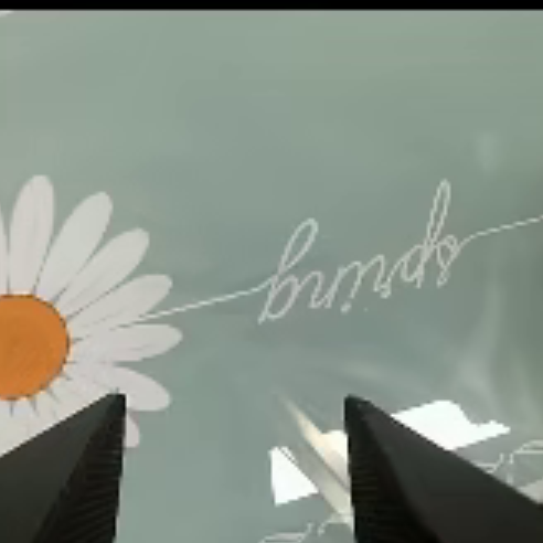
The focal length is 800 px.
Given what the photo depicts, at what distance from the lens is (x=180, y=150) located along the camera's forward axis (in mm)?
286

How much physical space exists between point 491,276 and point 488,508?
28.6cm

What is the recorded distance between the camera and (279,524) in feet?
1.09

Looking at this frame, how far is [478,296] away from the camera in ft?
1.17

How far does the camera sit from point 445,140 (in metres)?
0.33

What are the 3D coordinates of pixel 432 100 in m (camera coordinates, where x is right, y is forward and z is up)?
(0.065, 0.326, 0.069)

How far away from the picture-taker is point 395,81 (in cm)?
31.7

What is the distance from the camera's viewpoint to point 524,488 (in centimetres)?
39.1

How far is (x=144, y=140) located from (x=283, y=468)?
0.478 ft

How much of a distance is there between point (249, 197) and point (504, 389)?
161 millimetres

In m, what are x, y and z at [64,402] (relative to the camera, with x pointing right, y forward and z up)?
(-0.075, 0.283, -0.047)

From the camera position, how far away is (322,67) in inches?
11.94

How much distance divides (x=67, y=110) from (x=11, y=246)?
0.05m

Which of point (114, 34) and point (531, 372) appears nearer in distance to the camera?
point (114, 34)

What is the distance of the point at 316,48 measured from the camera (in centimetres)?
30.1

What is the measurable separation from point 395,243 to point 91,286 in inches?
5.01

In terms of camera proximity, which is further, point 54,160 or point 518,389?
point 518,389

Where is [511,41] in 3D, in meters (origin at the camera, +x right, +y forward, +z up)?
(0.100, 0.337, 0.096)

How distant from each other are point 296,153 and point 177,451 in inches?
4.88

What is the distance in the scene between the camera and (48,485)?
83mm
